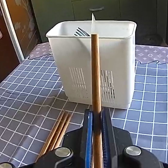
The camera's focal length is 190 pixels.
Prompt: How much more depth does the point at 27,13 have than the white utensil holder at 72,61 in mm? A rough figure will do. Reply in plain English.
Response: The distance from the camera to the point at 27,13 exceeds that to the white utensil holder at 72,61 by 1345 mm.

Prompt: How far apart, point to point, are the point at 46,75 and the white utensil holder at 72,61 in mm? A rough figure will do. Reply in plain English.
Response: Measured in 3D, the distance from the point at 46,75 to the white utensil holder at 72,61 is 196 mm.

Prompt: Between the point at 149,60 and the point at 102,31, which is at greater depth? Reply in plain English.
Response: Of the point at 149,60 and the point at 102,31, the one sitting further away is the point at 149,60.

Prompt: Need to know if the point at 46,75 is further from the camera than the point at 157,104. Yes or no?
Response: yes

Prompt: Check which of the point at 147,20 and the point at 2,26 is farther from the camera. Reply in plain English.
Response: Comparing the point at 147,20 with the point at 2,26, the object at greater depth is the point at 147,20.

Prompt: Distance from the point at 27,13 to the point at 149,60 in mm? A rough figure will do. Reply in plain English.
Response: Measured in 3D, the distance from the point at 149,60 to the point at 27,13 is 1526 mm.

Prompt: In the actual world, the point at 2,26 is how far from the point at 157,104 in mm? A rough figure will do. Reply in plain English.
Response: The distance from the point at 2,26 to the point at 157,104 is 1290 mm.

